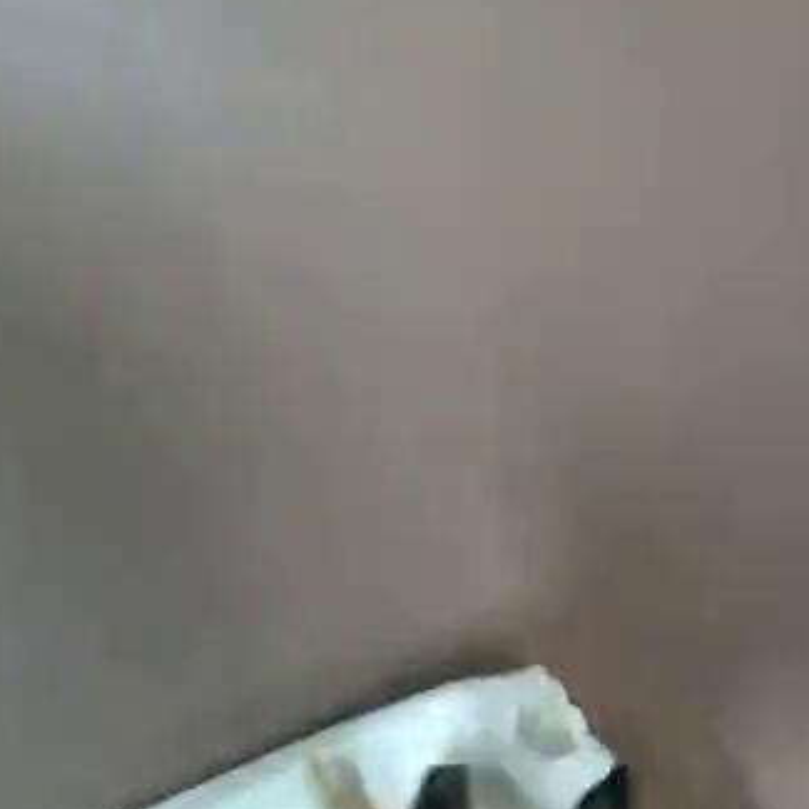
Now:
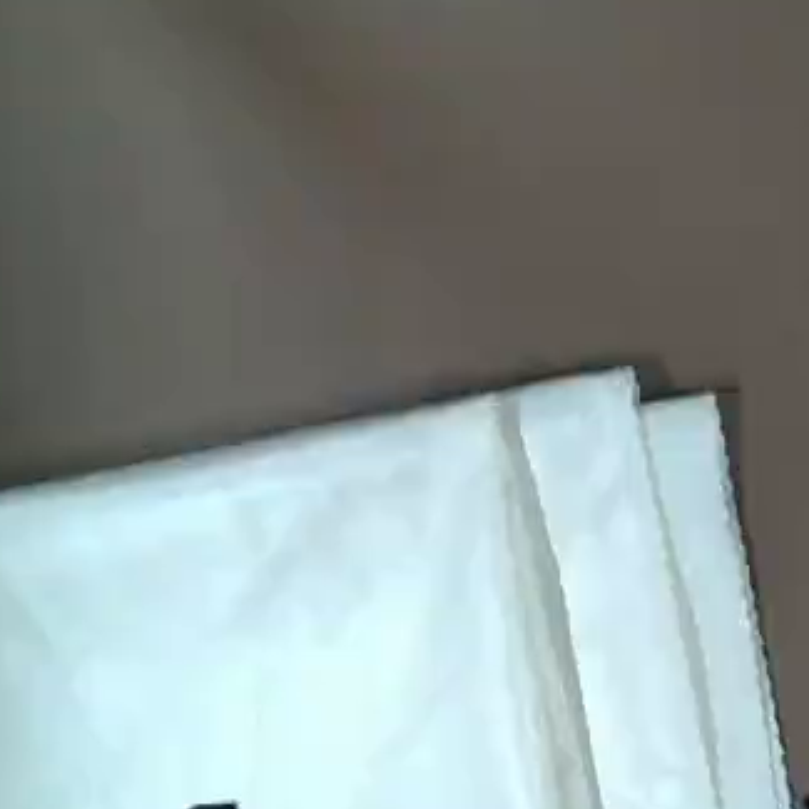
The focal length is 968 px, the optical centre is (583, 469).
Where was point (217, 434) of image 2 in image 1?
out of view
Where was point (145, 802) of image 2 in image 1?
out of view
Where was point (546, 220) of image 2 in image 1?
[358, 425]
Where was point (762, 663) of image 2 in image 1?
out of view
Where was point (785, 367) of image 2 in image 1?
out of view
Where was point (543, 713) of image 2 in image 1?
out of view
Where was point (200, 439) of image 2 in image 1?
out of view
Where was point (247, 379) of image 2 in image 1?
out of view
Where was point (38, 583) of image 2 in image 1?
out of view
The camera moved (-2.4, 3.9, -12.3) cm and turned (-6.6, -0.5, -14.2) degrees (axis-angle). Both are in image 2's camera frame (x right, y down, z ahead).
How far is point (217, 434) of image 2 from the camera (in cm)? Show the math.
Same point in image 1: out of view, so can't triangulate
Depth ~ 33.2 cm
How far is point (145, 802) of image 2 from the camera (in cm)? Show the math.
Same point in image 1: out of view, so can't triangulate
Depth ~ 34.8 cm
